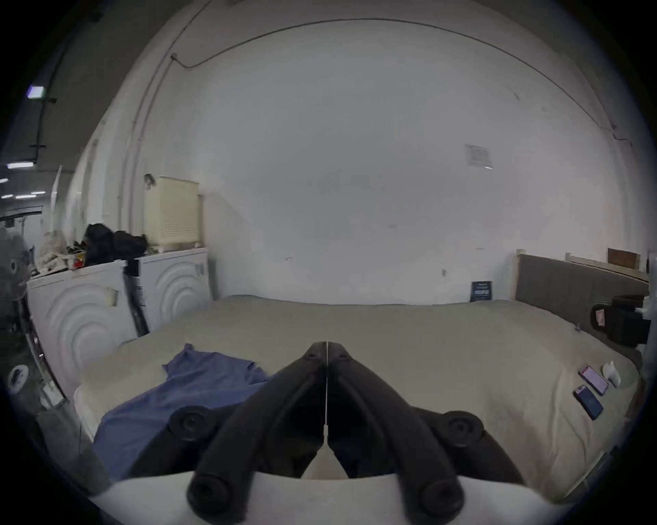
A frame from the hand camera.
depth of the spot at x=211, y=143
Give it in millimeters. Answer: ~1187 mm.
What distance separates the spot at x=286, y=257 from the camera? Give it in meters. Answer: ~1.219 m.
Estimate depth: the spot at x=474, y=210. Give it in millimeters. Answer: ~995 mm.
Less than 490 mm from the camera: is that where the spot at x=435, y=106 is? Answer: No.
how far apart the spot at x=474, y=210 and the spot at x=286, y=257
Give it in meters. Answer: ~1.265 m.
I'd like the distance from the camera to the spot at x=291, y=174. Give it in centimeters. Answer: ~113.9 cm.
